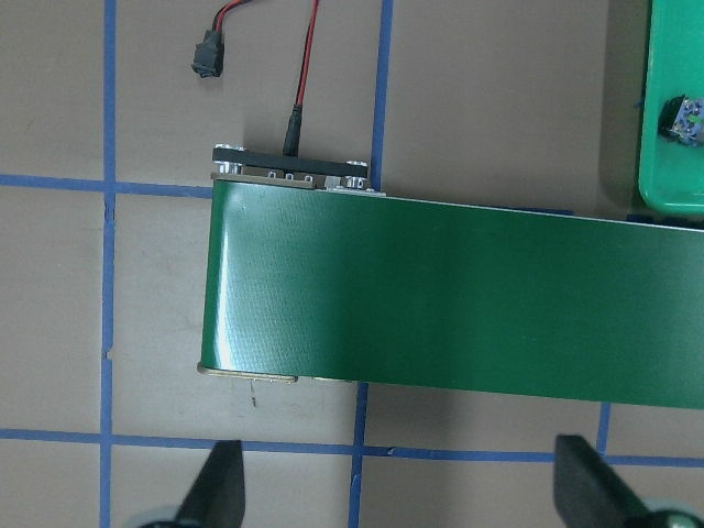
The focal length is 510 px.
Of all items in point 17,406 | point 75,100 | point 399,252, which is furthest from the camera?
point 17,406

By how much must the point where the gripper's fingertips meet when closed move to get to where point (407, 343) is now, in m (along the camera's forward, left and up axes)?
(0.247, -0.029, -0.005)

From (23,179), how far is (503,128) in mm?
434

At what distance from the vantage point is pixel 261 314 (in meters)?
0.401

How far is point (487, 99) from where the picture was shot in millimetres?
461

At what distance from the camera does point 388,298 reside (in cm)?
40.3

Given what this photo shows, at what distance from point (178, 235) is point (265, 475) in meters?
0.244

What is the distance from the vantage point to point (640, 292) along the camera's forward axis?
410mm

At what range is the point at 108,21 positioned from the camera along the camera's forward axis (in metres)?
0.441

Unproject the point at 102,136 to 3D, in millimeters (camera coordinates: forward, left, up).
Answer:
(453, 224, 115)

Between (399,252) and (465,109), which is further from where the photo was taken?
(465,109)

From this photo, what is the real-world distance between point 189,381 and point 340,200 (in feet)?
0.760

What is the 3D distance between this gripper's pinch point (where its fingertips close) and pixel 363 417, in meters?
0.343

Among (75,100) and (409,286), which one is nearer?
(409,286)

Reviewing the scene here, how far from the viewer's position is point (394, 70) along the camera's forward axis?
45.5 centimetres

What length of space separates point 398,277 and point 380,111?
159mm

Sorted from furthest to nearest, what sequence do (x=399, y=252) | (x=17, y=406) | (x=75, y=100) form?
(x=17, y=406)
(x=75, y=100)
(x=399, y=252)

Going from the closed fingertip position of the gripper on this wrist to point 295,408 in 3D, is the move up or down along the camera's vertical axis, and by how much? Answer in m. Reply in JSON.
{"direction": "down", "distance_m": 0.079}

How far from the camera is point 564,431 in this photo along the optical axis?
0.501 metres

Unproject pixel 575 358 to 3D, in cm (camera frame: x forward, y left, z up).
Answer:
(41.4, -17.9, -7.5)

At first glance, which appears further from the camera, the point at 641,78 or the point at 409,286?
the point at 641,78

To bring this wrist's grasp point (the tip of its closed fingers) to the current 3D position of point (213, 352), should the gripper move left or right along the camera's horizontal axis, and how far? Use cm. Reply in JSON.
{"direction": "left", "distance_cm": 12.4}

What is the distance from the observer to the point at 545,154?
1.537 feet

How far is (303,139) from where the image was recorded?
45.8 centimetres

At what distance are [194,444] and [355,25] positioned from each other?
415mm

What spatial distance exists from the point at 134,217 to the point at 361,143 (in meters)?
0.215

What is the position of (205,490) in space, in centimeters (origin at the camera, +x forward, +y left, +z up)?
(11.8, 3.5, -5.2)
